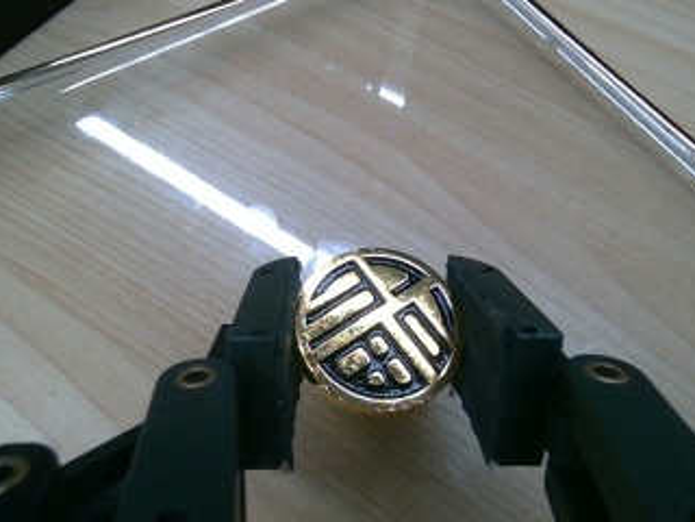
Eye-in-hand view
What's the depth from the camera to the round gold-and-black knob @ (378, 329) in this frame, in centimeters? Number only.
8.3
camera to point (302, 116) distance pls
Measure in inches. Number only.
6.2
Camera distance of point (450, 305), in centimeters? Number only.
8.6
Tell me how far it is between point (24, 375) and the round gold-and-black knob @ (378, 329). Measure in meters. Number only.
0.096
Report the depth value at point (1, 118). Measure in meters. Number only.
0.149
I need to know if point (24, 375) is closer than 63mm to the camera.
No.
